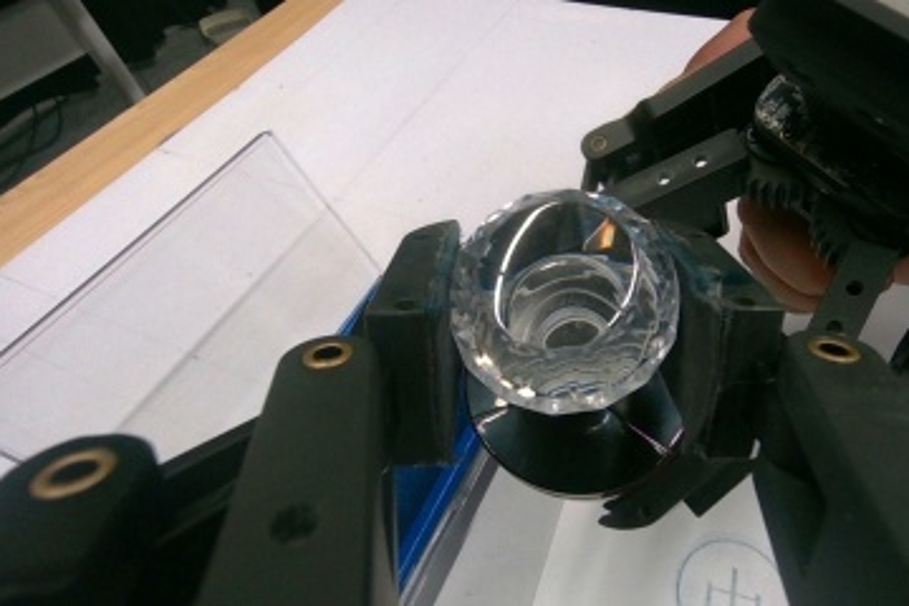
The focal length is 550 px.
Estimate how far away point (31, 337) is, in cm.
16.1
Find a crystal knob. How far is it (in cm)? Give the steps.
Position in the image: (564, 301)
Opposite edges: (564, 190), (564, 412)
Span in the image = 412 - 190 = 222 px
Real span: about 3.9 cm
Distance from the camera = focal length * real span / span in the image = 550 * 3.9 / 222 = 9.7 cm
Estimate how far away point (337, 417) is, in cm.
6.4
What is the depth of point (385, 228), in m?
0.31
